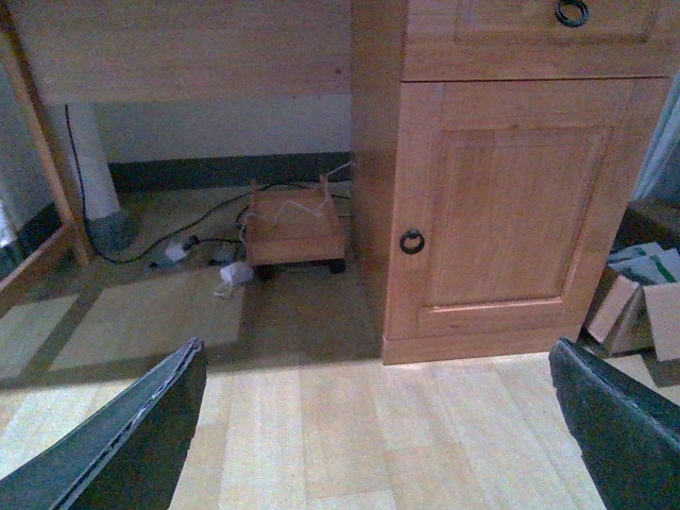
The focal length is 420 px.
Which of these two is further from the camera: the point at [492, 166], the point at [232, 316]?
The point at [232, 316].
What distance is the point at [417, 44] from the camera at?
Roughly 557 millimeters.
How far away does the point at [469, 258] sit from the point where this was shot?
Roughly 732 millimeters.
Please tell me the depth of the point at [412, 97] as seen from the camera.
Roughly 583 millimeters.
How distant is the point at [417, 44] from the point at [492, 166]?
Roughly 218 millimeters.
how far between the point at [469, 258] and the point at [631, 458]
Roughly 679 millimeters.
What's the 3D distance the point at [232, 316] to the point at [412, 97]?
Roughly 658 millimeters.
